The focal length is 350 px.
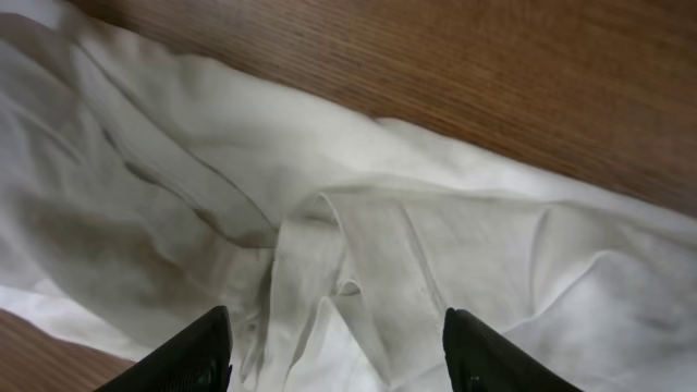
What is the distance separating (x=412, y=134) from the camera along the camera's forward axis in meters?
0.149

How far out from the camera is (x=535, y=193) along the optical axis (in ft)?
0.474

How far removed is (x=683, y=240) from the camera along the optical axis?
0.137 m

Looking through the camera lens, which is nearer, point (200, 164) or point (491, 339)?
point (491, 339)

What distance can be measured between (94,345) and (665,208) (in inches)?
11.24

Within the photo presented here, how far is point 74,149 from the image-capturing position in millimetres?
172

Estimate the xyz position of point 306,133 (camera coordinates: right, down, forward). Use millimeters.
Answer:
(-17, -27, 156)

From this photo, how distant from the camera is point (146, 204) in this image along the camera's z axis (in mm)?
169

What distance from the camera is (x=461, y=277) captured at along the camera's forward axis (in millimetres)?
145

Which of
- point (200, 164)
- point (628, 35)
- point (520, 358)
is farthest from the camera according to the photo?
point (200, 164)

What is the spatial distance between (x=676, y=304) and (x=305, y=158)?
6.39 inches

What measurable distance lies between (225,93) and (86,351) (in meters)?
0.184

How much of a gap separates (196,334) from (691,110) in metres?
0.180

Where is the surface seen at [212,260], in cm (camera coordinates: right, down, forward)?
(-6.1, 3.0, 16.2)

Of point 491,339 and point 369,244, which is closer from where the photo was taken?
point 491,339

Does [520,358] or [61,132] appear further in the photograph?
[61,132]

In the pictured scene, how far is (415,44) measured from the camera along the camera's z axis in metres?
0.148

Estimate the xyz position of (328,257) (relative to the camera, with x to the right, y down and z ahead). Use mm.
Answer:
(-7, 27, 151)

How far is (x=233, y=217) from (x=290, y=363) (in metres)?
0.070

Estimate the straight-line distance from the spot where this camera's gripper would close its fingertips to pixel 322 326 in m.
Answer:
0.059

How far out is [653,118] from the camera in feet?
0.436

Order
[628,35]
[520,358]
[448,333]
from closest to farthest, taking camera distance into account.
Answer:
1. [520,358]
2. [448,333]
3. [628,35]

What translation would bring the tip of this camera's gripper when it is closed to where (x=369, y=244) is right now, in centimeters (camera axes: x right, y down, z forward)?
(1.0, -1.4, 5.1)

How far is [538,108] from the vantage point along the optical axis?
141 mm

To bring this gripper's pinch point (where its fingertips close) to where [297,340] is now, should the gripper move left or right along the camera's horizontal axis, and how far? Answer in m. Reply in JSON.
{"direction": "left", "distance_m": 0.020}

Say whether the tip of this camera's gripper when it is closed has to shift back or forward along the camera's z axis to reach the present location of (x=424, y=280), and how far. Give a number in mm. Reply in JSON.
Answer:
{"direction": "forward", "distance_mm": 50}

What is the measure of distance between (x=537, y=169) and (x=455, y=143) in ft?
0.113
